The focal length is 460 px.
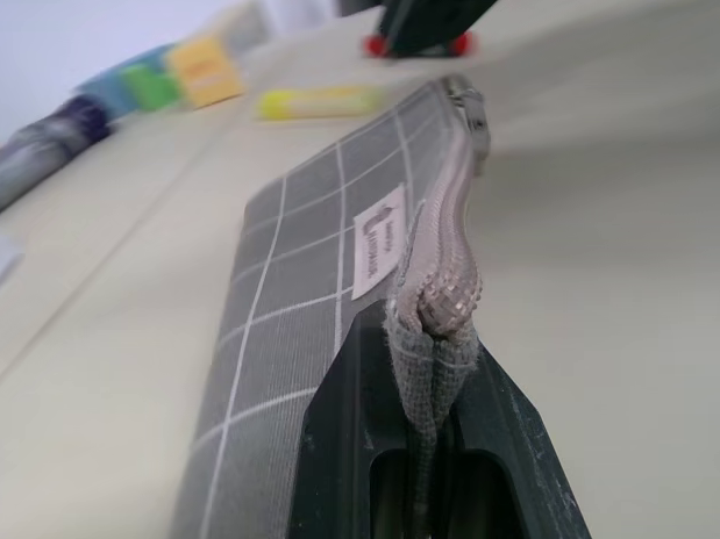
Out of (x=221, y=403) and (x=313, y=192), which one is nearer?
(x=221, y=403)

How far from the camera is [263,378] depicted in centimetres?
14.5

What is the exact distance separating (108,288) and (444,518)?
241 mm

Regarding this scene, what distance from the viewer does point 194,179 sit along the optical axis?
1.089ft

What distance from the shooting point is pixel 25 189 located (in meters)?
0.451

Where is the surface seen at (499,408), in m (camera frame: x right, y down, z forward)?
(0.019, 0.019, 0.063)

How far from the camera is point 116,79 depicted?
0.559 m

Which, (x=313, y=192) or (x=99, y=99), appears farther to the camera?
(x=99, y=99)

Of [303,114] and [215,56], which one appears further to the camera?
[215,56]

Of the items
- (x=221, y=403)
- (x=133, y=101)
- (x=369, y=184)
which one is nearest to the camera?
(x=221, y=403)

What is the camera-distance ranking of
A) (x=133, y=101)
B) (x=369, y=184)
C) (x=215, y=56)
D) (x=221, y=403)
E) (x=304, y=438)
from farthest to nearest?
1. (x=133, y=101)
2. (x=215, y=56)
3. (x=369, y=184)
4. (x=221, y=403)
5. (x=304, y=438)

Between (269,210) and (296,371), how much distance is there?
0.388 feet

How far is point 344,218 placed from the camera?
0.183 meters

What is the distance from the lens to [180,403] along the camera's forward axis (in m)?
0.160

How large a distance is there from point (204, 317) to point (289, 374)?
0.239 feet

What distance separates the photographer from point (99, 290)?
0.834 ft

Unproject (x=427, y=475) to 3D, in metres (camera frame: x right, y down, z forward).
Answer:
(0.009, 0.029, 0.063)

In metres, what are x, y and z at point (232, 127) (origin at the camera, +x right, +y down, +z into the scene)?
(-0.111, -0.123, 0.400)

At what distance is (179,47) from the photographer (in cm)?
46.8

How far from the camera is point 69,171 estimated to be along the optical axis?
47.0cm

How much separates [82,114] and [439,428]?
0.569 metres

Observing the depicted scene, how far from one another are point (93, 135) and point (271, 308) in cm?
45.8

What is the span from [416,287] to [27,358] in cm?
23.8
